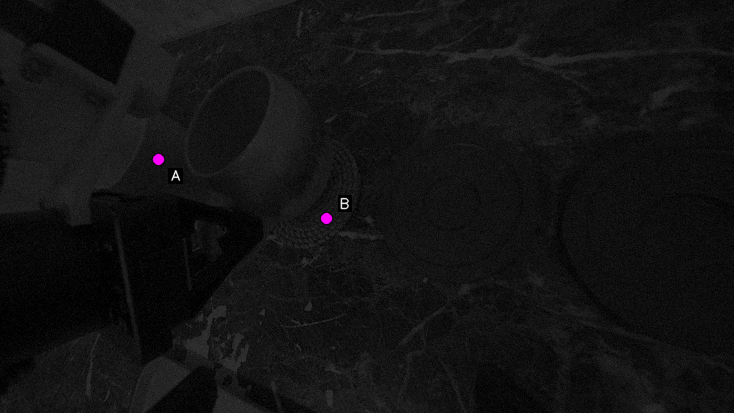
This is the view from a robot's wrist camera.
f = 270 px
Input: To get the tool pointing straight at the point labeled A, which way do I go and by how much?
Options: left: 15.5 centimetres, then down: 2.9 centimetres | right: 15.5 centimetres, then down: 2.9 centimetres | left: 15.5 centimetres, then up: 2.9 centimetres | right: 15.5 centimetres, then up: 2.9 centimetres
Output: left: 15.5 centimetres, then up: 2.9 centimetres
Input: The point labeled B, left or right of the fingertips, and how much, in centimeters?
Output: left: 1.3 centimetres
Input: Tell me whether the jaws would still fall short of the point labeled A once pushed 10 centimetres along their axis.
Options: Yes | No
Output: Yes
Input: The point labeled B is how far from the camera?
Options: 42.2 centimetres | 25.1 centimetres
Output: 25.1 centimetres
